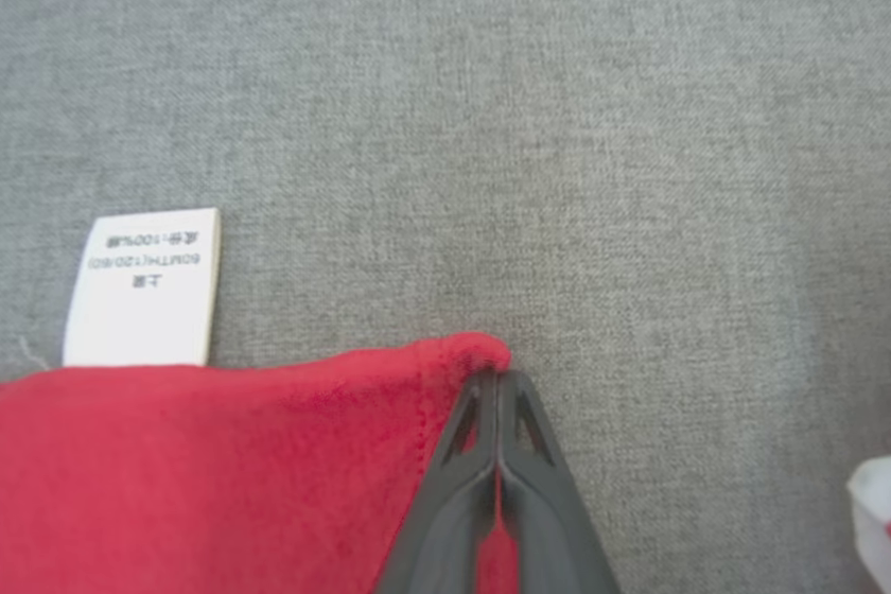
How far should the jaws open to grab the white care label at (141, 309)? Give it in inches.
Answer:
1.1 inches
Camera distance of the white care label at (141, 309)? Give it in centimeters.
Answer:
9.8 centimeters
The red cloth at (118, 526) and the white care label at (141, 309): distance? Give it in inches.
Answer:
1.7 inches
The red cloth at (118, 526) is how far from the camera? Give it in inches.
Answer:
3.8 inches
